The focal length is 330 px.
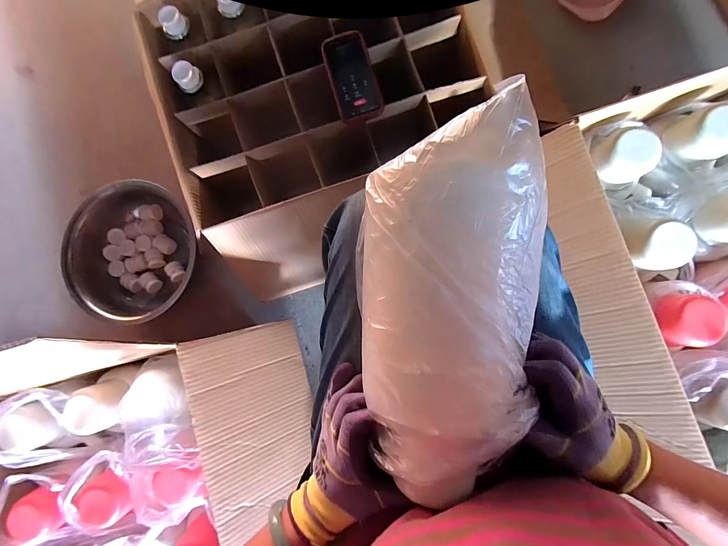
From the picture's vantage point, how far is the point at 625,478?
0.286 metres

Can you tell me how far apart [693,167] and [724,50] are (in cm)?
51.2

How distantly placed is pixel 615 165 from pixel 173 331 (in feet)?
3.437

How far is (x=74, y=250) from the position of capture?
81.7 centimetres

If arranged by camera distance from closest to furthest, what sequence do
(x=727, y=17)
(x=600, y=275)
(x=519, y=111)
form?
(x=519, y=111) → (x=600, y=275) → (x=727, y=17)

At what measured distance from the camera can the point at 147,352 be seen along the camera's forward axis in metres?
0.522

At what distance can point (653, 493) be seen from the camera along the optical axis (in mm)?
288

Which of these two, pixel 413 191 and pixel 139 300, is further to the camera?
pixel 139 300

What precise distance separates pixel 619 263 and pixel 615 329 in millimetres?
103

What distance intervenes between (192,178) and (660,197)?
861 millimetres

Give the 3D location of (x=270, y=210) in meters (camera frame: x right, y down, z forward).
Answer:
(-0.170, -0.114, 0.613)

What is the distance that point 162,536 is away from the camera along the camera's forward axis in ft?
1.952

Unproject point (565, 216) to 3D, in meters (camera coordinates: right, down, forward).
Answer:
(0.321, -0.090, 0.532)

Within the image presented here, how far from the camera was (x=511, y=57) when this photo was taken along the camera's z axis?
608 millimetres

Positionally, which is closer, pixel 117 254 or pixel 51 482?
pixel 51 482

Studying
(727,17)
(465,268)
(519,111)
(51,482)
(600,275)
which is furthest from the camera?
(727,17)

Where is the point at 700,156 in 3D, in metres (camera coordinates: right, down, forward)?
(0.525, -0.182, 0.522)

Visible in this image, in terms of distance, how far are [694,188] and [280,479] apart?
84.8cm

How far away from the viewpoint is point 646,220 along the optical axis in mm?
511

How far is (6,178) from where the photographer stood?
90.1 cm

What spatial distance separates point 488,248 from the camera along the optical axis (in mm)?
224

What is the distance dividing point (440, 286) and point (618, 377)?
46.1cm

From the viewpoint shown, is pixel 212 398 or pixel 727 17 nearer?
pixel 212 398
